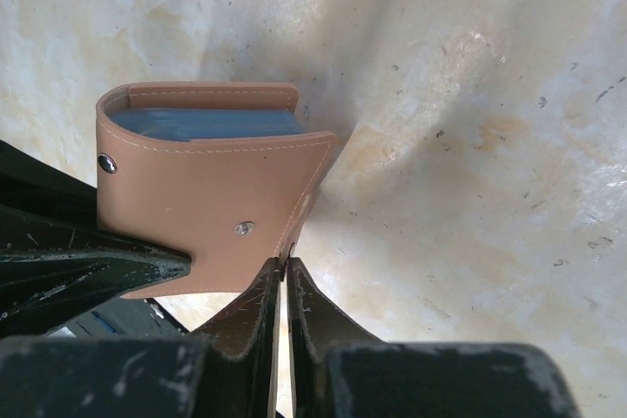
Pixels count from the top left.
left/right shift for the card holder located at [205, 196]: Left by 1.1 in
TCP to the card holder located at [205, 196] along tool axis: 0.3 in
